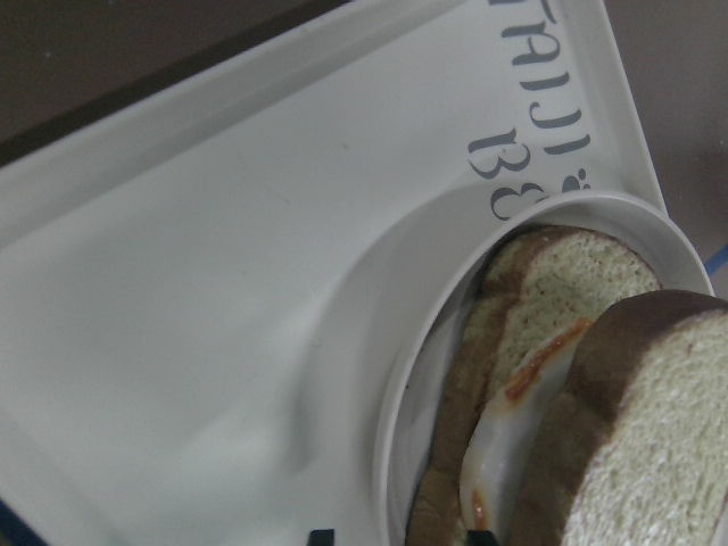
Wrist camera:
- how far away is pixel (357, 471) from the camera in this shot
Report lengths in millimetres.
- 188 millimetres
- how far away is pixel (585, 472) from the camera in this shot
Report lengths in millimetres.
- 151 millimetres
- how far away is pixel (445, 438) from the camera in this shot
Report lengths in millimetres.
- 195 millimetres
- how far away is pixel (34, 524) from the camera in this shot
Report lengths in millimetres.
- 138 millimetres
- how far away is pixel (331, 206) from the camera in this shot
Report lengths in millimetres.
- 175 millimetres
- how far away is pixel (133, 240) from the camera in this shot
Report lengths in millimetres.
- 146 millimetres
